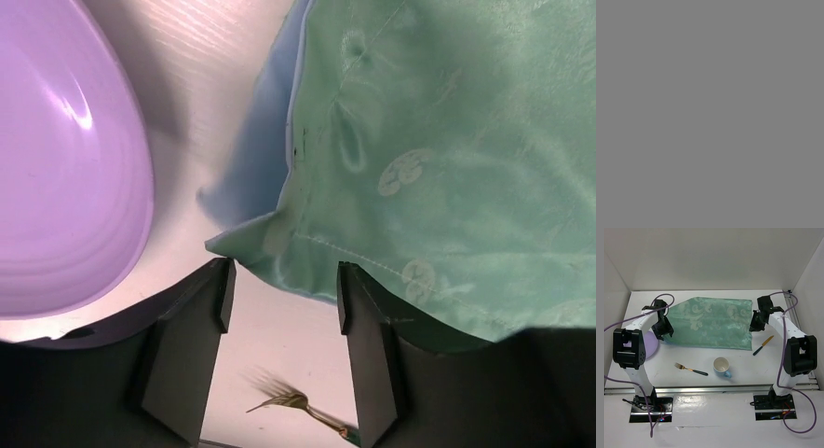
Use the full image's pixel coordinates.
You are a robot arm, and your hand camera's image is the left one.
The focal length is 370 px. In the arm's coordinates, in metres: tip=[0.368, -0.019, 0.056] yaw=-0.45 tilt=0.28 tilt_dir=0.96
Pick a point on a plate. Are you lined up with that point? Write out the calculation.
Plate: pixel (56, 169)
Where the gripper would land: (283, 235)
Offset right in the picture ≈ -0.103 m
Offset up in the picture ≈ 0.026 m
Picture right, in the arm's axes = (cos(yaw), sin(yaw)) = (cos(-0.45), sin(-0.45)) = (0.900, -0.435)
Picture up, in the arm's axes = (-sin(yaw), cos(yaw)) = (0.435, 0.900)
Move = offset right * picture right + offset up * picture up = -0.103 * (0.900, -0.435) + 0.026 * (0.435, 0.900) = (-0.081, 0.068) m
New position = tip + move = (0.368, -0.019) + (-0.081, 0.068) = (0.287, 0.049) m
Length of the move = sqrt((-0.081)^2 + 0.068^2) = 0.106 m
Lined up (within 0.02 m)? 0.106 >= 0.02, so no
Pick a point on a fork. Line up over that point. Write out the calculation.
Fork: pixel (298, 404)
Where the gripper would land: (283, 235)
Offset right in the picture ≈ 0.009 m
Offset up in the picture ≈ -0.192 m
Picture right, in the arm's axes = (cos(yaw), sin(yaw)) = (cos(-0.45), sin(-0.45)) = (0.900, -0.435)
Picture up, in the arm's axes = (-sin(yaw), cos(yaw)) = (0.435, 0.900)
Move = offset right * picture right + offset up * picture up = 0.009 * (0.900, -0.435) + (-0.192) * (0.435, 0.900) = (-0.075, -0.177) m
New position = tip + move = (0.368, -0.019) + (-0.075, -0.177) = (0.293, -0.196) m
Length of the move = sqrt((-0.075)^2 + (-0.177)^2) = 0.192 m
Already lined up (within 0.02 m)? 0.192 >= 0.02, so no
